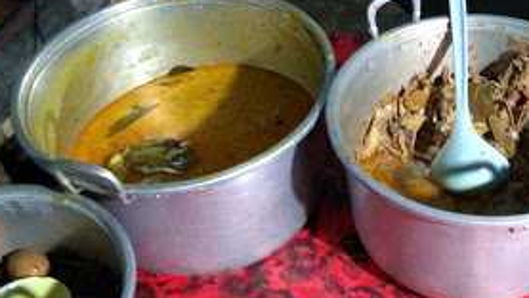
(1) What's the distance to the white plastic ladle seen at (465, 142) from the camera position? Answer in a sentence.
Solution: The range from the camera to the white plastic ladle seen at (465, 142) is 3.8 feet.
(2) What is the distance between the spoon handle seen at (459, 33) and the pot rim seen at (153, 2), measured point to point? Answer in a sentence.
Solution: A string stretched from the spoon handle seen at (459, 33) to the pot rim seen at (153, 2) would measure 1.3 feet.
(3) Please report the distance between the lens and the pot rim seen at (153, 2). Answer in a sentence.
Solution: The pot rim seen at (153, 2) sits 4.3 feet from the camera.
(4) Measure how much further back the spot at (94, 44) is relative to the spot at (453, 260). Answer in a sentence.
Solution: The spot at (94, 44) is farther from the camera than the spot at (453, 260) by 0.6 feet.
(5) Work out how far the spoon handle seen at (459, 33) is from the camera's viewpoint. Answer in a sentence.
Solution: The spoon handle seen at (459, 33) sits 3.8 feet from the camera.
